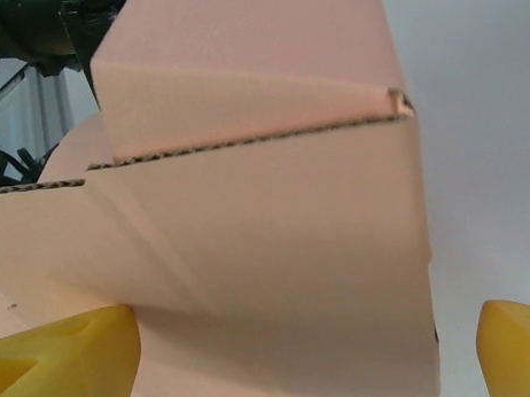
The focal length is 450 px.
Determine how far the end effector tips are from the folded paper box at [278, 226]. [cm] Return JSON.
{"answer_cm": 3.4}

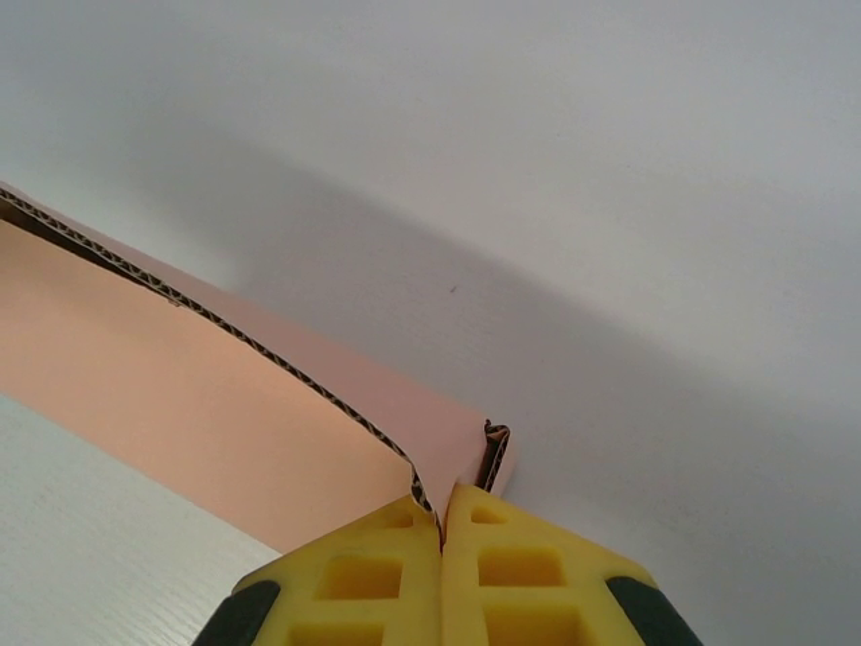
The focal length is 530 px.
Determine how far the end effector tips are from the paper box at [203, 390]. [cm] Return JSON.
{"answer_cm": 15.4}

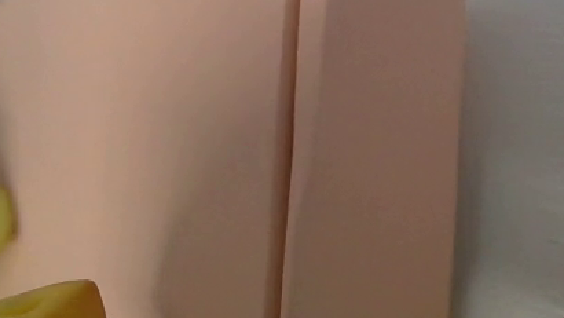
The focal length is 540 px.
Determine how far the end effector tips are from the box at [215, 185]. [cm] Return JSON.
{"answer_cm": 3.0}

